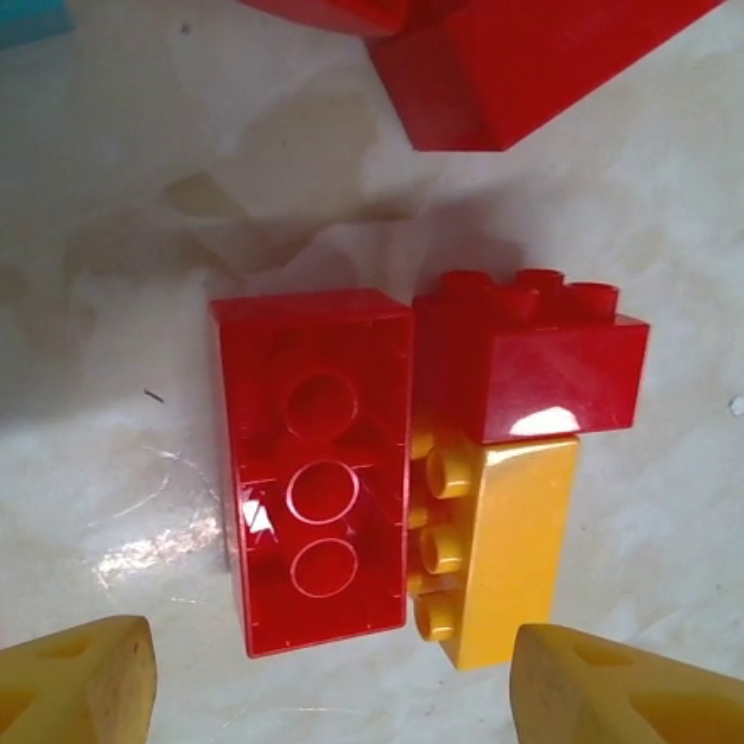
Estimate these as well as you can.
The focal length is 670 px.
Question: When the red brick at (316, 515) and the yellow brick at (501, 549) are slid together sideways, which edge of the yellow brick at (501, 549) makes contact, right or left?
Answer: left

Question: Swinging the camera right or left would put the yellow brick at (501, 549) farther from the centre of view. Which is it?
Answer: left

